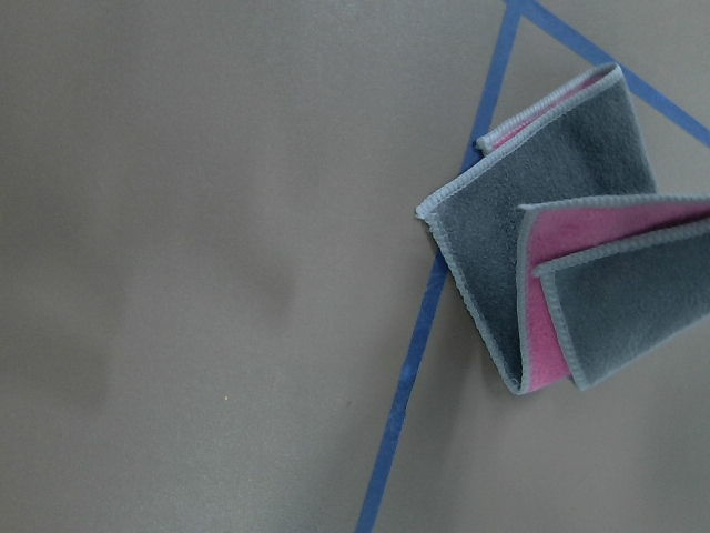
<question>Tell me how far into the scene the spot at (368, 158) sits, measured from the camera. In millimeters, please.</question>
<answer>222 mm</answer>
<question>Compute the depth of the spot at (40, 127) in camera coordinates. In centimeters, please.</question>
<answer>16.6 cm</answer>
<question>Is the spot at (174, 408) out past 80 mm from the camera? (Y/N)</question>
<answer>Y</answer>
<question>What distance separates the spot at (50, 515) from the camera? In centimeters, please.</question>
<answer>18.4 cm</answer>
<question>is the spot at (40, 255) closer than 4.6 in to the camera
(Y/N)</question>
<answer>N</answer>
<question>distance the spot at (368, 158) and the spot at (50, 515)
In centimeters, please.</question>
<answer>18.3 cm</answer>
